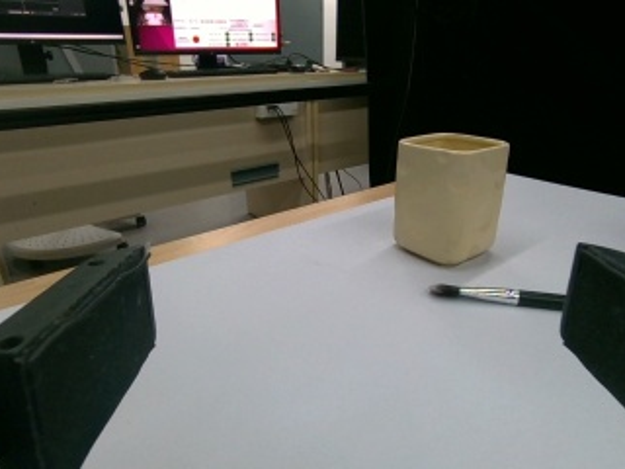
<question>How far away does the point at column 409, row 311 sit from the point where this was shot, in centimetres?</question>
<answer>Close to 33.6 cm.</answer>
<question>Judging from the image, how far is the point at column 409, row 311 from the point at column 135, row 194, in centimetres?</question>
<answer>roughly 127.8 cm</answer>
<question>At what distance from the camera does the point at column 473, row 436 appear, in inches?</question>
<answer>Looks like 8.8 in.</answer>
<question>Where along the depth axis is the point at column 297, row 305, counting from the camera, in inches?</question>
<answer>Maybe 13.7 in.</answer>
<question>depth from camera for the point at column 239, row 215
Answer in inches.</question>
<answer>I'd estimate 89.6 in.</answer>
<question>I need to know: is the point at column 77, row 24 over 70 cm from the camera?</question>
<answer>yes</answer>
